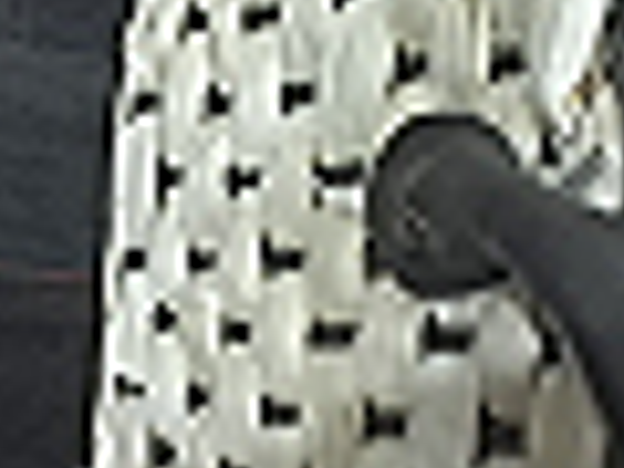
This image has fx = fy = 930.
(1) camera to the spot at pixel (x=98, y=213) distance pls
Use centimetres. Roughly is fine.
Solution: Close to 86 centimetres.
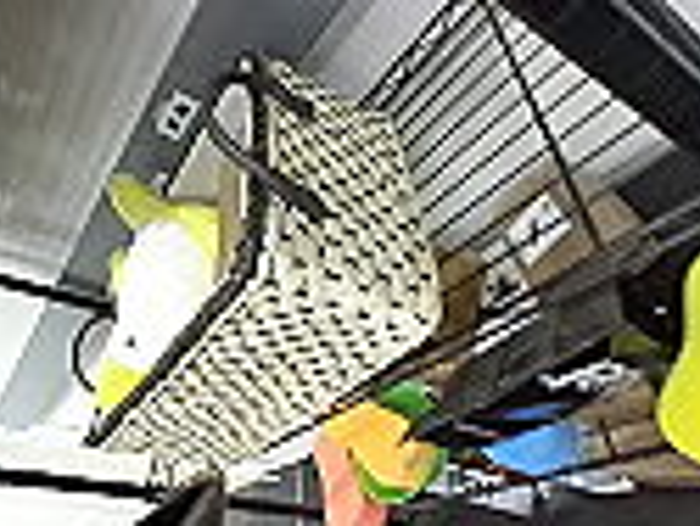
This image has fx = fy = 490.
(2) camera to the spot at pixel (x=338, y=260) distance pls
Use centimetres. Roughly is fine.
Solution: Close to 36 centimetres.
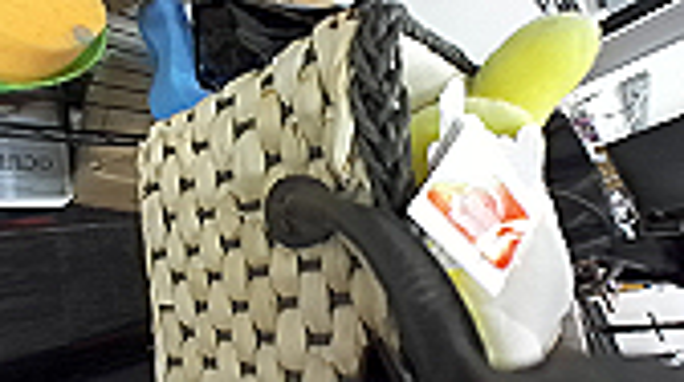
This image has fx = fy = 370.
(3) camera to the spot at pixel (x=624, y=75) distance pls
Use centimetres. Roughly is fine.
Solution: Close to 176 centimetres.
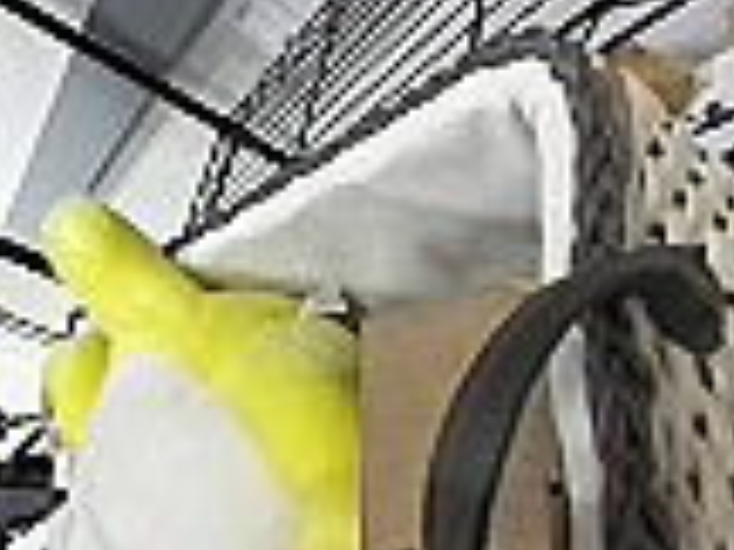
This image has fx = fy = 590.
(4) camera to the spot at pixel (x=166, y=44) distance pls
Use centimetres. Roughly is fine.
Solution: Close to 80 centimetres.
